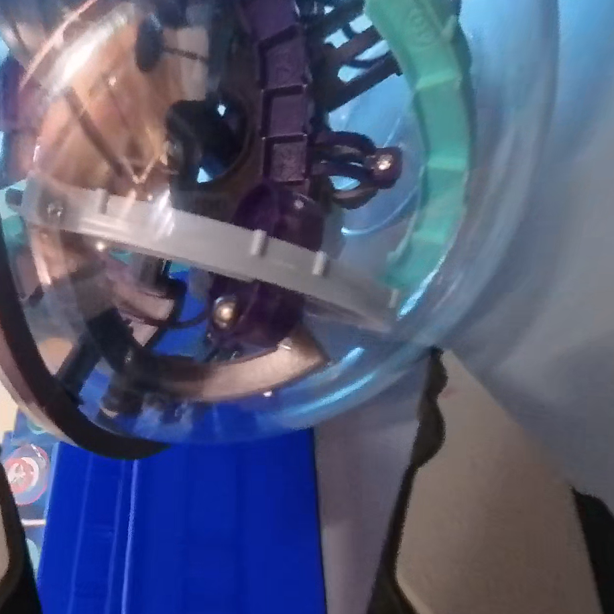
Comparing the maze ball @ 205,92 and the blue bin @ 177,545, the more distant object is the blue bin.
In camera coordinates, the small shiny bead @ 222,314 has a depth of 0.10 metres.
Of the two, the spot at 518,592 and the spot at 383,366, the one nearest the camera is the spot at 518,592.
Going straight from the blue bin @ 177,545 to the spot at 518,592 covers 0.17 metres.
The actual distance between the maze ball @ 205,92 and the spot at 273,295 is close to 0.04 metres.
